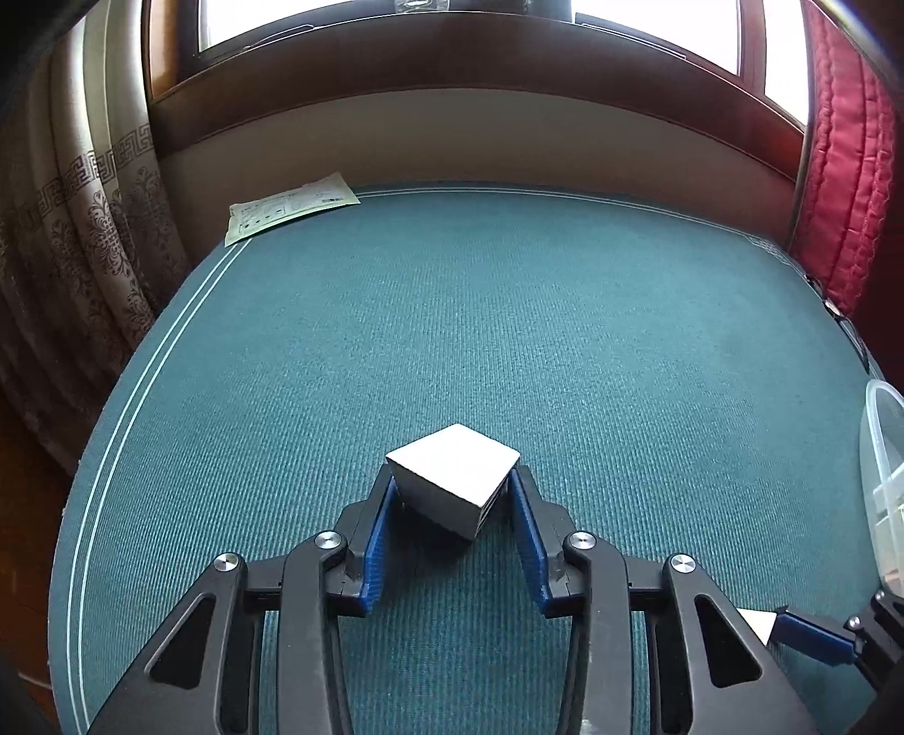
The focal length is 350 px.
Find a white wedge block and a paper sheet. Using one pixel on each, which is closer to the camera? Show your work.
White wedge block: pixel (452, 470), depth ≈ 9.8 cm
Paper sheet: pixel (291, 207), depth ≈ 30.5 cm
Compare the depths: 9.8 < 30.5
Answer: white wedge block
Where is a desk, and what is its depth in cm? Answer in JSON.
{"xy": [565, 317], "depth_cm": 19.5}
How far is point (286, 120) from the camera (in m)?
0.316
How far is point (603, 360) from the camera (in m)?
0.172
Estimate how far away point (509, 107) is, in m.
0.321
